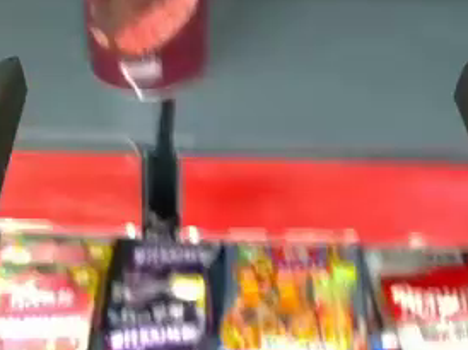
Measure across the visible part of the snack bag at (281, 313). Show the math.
Actual span ≈ 15.1 cm
Edges: (226, 311), (364, 317)
Span in the image = √((364 − 226)² + (317 − 311)²) = 138 px
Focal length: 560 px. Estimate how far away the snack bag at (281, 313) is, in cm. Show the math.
Distance from the camera = focal length × actual span ÷ span in the image = 560 × 15.1 ÷ 138 = 61.3 cm
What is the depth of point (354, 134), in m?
0.276
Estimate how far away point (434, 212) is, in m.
0.267
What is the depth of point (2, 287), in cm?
63.5
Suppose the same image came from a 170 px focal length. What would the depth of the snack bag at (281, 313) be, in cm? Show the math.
Distance from the camera = focal length × actual span ÷ span in the image = 170 × 15.1 ÷ 138 = 18.6 cm
